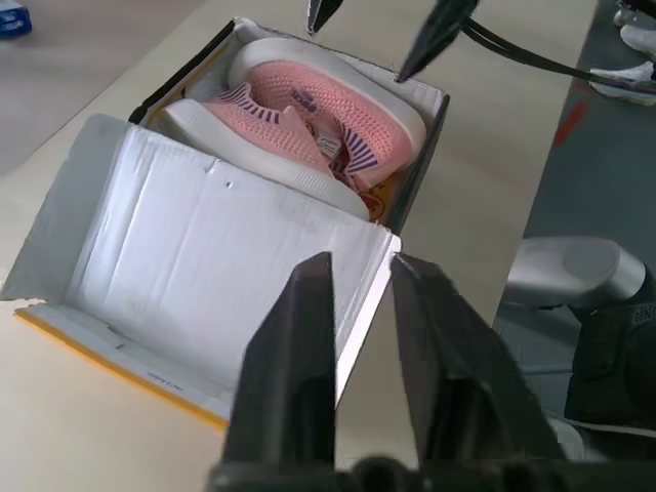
1. Estimate the distance that separates the surface at (135, 281) and the surface at (229, 256).
[A] 5.9cm
[B] 9.2cm
A
2. how far away is the surface at (146, 106) from the camera in this shot
[A] 13.6cm
[B] 47.3cm
[C] 88.1cm
[D] 25.3cm
D
3. Okay, the surface at (350, 178) versus the surface at (135, 281): which one's closer to the camera?
[A] the surface at (350, 178)
[B] the surface at (135, 281)
B
4. In this picture, how far from the camera is the surface at (342, 202)?
[A] 11.9cm
[B] 22.7cm
[C] 6.2cm
[D] 43.4cm
B
